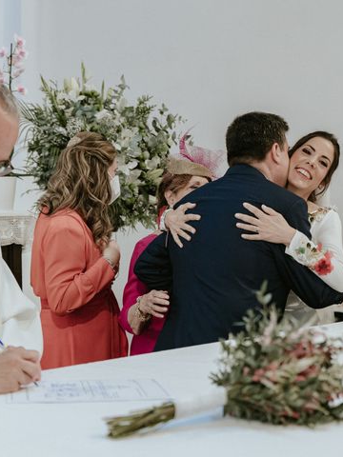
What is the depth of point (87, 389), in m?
1.80
